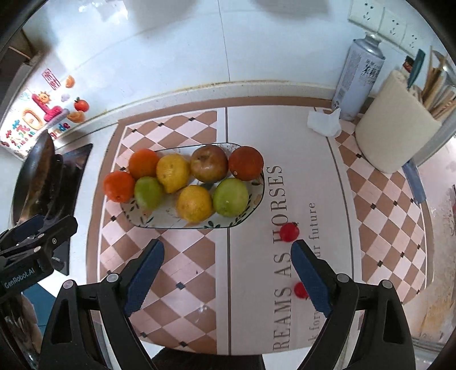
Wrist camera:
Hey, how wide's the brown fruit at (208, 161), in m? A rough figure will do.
0.06 m.

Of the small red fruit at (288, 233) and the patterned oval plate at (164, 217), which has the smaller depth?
The small red fruit.

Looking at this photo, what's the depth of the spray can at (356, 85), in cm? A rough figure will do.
25 cm.

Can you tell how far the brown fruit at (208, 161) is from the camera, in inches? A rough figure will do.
11 in.

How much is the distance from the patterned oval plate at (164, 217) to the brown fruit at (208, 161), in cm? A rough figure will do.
13 cm.

